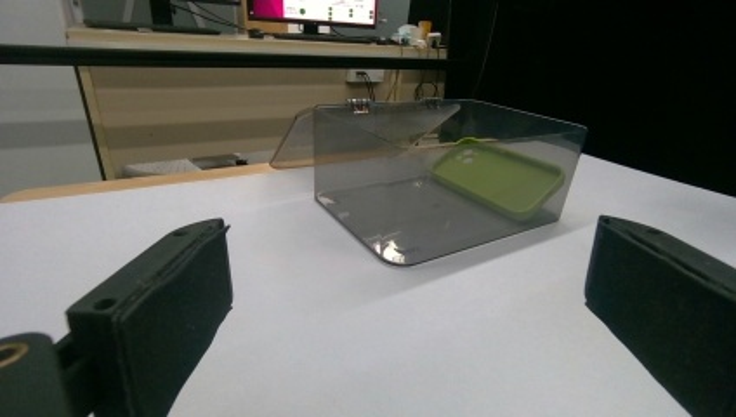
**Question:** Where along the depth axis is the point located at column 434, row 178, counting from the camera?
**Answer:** Approx. 0.28 metres.

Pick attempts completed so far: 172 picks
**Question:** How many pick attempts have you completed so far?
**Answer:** I have completed 172 picks so far.

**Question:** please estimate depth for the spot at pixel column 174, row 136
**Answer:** Approx. 1.34 metres.

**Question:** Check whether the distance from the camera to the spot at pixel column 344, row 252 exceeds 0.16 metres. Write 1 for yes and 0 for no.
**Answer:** 1

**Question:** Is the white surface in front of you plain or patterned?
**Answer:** The white surface is plain, with no pattern on it.

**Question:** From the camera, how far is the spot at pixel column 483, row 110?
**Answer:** Approx. 0.47 metres.

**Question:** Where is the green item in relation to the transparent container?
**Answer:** The green item is inside the transparent container.

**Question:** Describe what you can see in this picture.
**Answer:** Between two black gripper fingers, a clear grey-tinted plastic box with a green phone case inside sits on a white tabletop, with a desk and a monitor in the background.

